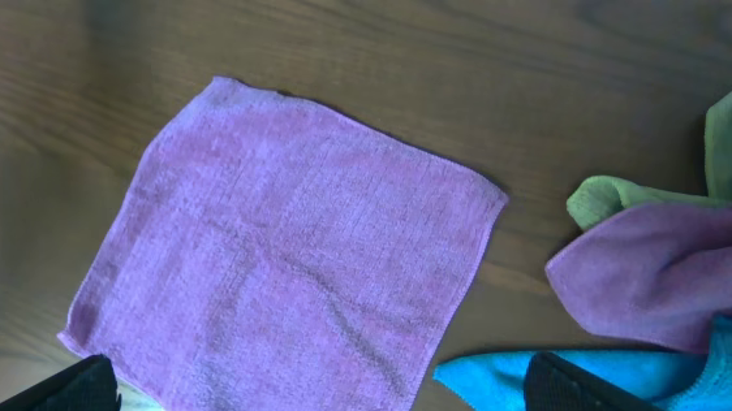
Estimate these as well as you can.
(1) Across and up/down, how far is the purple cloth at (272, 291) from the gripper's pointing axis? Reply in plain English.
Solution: The gripper should go 3.6 cm to the left and 12.5 cm down.
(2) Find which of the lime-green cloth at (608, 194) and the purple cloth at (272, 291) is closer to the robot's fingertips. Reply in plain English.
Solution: The purple cloth sits closer.
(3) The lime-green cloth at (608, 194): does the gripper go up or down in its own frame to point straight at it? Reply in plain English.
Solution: Go down.
